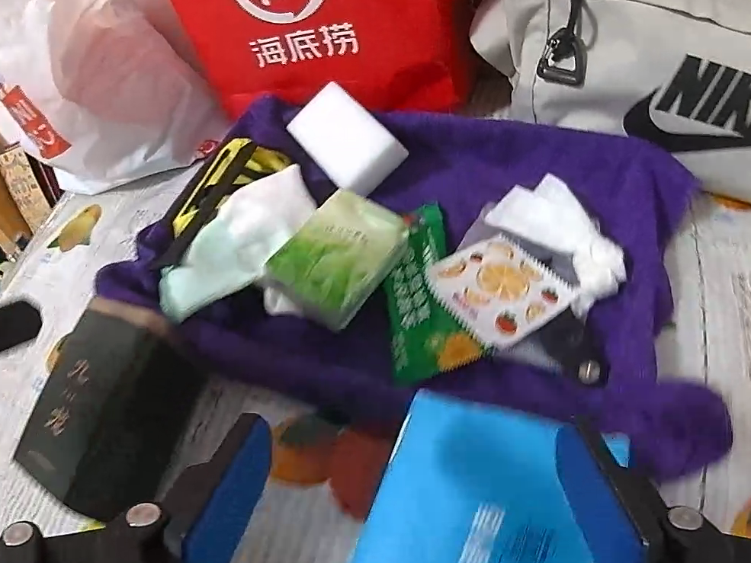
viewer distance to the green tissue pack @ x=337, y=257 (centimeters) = 24
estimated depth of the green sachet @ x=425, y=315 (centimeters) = 25
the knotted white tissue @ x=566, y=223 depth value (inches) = 10
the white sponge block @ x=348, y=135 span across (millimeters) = 52
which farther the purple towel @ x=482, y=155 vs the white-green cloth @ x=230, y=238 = purple towel
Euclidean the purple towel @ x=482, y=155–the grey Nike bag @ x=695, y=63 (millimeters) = 163
